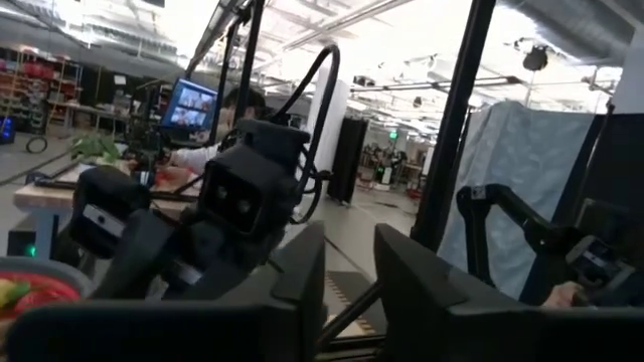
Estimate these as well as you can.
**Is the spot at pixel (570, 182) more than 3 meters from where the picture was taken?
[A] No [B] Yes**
[A] No

